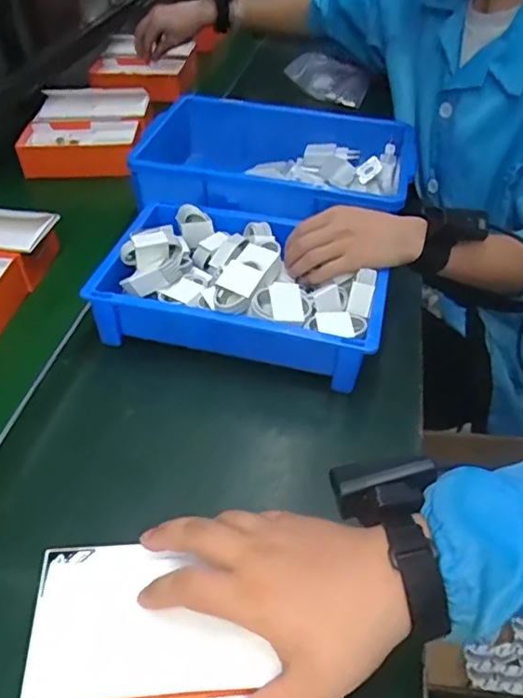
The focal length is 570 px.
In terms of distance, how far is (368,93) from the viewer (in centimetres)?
114.8

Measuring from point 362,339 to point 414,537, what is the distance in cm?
24.8

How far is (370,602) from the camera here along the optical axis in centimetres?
33.0

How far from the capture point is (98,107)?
0.991 m

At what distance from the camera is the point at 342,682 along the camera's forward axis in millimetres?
323

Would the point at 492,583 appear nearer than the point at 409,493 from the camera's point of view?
Yes

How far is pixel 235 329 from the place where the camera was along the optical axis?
576 millimetres

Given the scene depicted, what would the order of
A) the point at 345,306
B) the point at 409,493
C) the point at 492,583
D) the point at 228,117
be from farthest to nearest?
1. the point at 228,117
2. the point at 345,306
3. the point at 409,493
4. the point at 492,583

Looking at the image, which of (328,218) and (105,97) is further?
(105,97)

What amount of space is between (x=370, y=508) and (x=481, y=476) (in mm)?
75

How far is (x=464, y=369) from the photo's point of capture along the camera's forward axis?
3.125 ft

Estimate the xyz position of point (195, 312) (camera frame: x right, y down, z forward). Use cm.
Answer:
(-6.6, -3.7, 57.6)

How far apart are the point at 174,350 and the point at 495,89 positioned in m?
0.507

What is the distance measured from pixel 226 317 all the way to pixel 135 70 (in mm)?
865

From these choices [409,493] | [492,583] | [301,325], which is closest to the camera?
[492,583]

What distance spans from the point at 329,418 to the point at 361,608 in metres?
0.256

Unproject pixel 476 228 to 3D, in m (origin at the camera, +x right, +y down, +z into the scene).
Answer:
(0.235, -0.131, 0.625)

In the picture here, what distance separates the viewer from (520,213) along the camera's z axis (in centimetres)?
71.0

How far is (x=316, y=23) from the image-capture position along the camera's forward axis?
105.0 centimetres

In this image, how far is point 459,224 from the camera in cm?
60.9

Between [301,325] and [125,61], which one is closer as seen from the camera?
[301,325]

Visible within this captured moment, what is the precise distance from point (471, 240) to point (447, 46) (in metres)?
0.296

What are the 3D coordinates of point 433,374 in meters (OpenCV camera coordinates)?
(0.294, 0.043, 0.975)
